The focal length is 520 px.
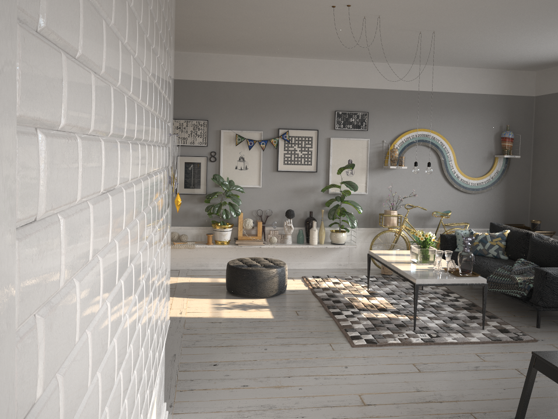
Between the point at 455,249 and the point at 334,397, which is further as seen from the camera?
the point at 455,249

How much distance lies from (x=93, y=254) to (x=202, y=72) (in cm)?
638

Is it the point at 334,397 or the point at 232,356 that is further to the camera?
the point at 232,356

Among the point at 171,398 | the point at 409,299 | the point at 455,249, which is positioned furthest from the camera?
the point at 455,249

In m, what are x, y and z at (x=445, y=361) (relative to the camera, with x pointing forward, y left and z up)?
(4.27, -1.35, -1.23)

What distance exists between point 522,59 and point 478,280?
350 centimetres

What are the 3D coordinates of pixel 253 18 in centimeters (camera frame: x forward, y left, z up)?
(510, 26, 192)

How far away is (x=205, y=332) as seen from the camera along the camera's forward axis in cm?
478

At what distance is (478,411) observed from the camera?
347 cm

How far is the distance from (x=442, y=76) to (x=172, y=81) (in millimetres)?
5584

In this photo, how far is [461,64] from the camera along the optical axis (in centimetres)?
728

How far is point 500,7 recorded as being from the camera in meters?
4.47

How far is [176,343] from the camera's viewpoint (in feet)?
14.8

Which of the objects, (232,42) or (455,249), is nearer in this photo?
(232,42)

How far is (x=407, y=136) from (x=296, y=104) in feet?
5.56

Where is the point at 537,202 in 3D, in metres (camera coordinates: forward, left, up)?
(7.72, -3.87, 0.11)

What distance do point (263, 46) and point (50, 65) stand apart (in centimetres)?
609

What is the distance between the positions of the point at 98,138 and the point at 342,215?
6.35 metres

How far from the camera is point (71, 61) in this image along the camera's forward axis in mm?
780

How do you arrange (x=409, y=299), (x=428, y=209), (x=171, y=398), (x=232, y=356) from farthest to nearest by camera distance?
(x=428, y=209) → (x=409, y=299) → (x=232, y=356) → (x=171, y=398)

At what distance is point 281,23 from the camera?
17.2 feet

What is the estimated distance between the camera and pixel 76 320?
2.84 feet

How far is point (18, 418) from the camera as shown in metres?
0.62
